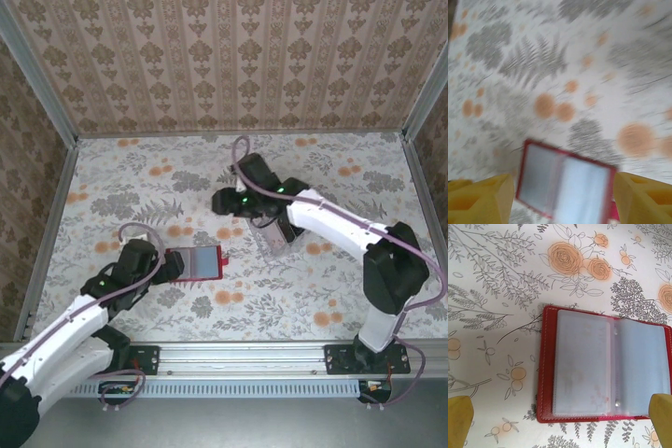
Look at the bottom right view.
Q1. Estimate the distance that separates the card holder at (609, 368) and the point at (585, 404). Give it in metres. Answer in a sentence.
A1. The segment joining the card holder at (609, 368) and the point at (585, 404) has a length of 0.042 m.

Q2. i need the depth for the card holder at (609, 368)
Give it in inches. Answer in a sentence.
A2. The card holder at (609, 368) appears at a camera distance of 7.0 in.

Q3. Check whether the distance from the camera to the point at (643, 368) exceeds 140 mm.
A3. yes

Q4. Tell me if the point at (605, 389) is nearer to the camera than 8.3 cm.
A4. no

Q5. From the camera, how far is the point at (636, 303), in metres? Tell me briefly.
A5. The point at (636, 303) is at a depth of 0.215 m.

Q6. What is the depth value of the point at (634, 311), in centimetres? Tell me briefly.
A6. The point at (634, 311) is at a depth of 21.2 cm.

